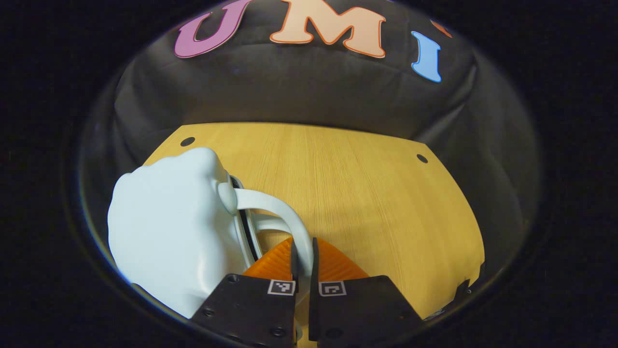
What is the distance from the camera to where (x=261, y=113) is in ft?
1.494

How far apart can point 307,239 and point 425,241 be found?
29.5 cm

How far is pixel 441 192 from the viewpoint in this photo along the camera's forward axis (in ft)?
1.170

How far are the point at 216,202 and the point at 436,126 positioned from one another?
0.742 metres

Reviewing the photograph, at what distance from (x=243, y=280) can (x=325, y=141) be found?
1.424 feet

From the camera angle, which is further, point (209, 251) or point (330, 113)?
point (330, 113)

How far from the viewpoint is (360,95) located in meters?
0.409

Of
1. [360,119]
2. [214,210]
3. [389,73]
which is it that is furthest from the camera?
[360,119]

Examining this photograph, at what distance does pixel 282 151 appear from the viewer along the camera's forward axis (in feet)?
1.279

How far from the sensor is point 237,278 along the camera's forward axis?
0.202 feet

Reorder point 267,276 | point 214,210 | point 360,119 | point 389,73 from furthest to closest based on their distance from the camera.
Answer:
point 360,119, point 389,73, point 214,210, point 267,276

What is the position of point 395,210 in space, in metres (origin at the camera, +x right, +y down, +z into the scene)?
(0.188, 0.083, 0.293)

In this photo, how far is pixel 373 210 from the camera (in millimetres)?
290

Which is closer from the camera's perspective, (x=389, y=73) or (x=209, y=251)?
(x=209, y=251)

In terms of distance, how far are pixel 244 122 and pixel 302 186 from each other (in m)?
0.369

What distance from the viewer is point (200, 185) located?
10.5 centimetres

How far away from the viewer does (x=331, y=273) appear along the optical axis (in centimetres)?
8.0

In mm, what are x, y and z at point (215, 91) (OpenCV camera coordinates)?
(-300, -314, 353)

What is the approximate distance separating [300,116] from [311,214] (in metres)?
0.371

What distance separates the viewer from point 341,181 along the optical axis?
0.338 metres

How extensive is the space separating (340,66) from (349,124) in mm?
238

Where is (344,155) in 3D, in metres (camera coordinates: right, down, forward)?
(0.097, -0.067, 0.407)
